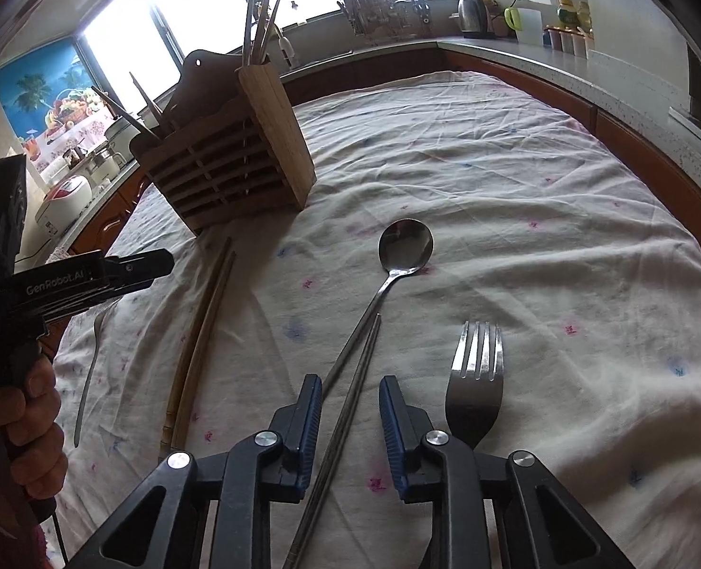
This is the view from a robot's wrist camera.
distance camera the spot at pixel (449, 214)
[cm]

19.2 centimetres

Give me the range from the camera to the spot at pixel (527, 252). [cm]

15.3 centimetres

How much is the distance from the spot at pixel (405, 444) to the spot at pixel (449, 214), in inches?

6.4 inches

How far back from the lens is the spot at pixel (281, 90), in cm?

21.9 centimetres

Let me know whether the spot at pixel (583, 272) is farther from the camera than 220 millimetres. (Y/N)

N

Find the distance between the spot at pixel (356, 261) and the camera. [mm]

189 millimetres

